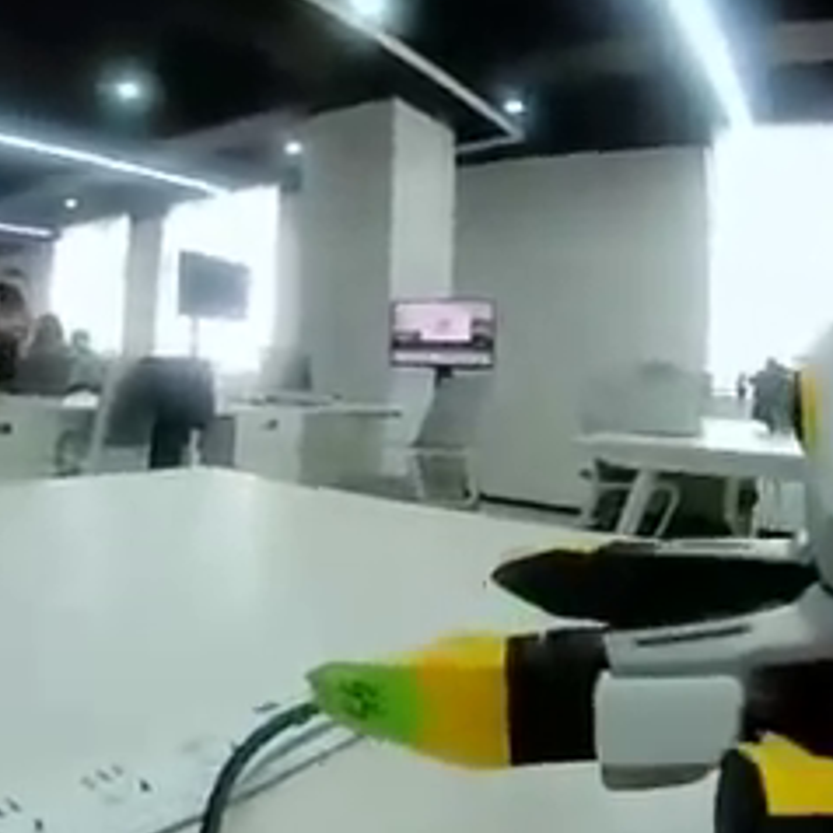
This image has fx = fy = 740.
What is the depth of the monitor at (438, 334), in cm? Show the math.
Physical span: about 57.9 cm
Opposite edges: (393, 334), (495, 334)
Span in pixels = 495 - 393 = 102 px
Depth = focal length * physical span / span in pixels = 740 * 57.9 / 102 = 420.1 cm
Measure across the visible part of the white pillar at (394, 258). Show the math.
Physical span: about 95.1 cm
Opposite edges: (300, 254), (450, 261)
Span in pixels = sqrt((450 - 300)^2 + (261 - 254)^2) = 150 px
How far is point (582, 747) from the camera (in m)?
0.14
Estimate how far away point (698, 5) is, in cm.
250.3
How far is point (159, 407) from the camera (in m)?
2.32
